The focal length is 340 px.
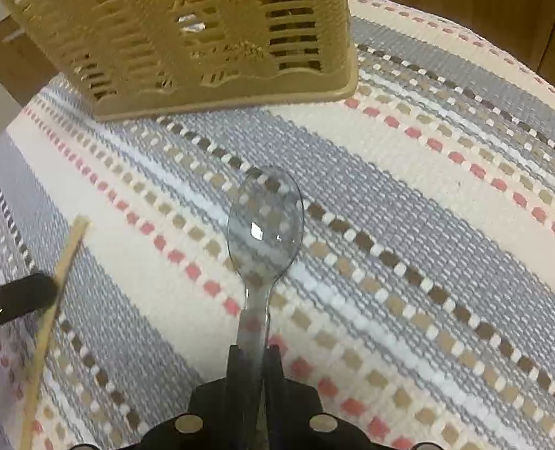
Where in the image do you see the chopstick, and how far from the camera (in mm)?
(51, 326), 154 mm

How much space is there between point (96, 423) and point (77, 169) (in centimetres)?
16.5

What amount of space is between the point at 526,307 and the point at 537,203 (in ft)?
0.188

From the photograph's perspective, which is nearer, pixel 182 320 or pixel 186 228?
pixel 182 320

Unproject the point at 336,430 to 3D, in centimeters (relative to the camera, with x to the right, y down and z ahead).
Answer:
(1.5, 4.8, 7.0)

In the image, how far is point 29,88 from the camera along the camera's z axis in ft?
1.880

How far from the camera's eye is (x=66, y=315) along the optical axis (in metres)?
0.155

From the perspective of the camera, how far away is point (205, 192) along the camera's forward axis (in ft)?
0.567

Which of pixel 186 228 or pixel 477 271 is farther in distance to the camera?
pixel 186 228

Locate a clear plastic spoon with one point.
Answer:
(265, 228)

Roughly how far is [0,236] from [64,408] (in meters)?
0.151

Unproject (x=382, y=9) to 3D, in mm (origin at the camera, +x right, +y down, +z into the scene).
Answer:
(88, -182, 234)

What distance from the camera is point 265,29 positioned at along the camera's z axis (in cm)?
15.1

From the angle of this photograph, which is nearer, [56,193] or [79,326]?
[79,326]

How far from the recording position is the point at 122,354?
0.140 metres

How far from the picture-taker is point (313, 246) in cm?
14.9

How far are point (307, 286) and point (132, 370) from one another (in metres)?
0.088

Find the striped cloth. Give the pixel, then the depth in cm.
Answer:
(449, 247), 13.7 cm

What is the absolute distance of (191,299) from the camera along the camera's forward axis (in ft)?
0.482

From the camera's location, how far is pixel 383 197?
0.154 m
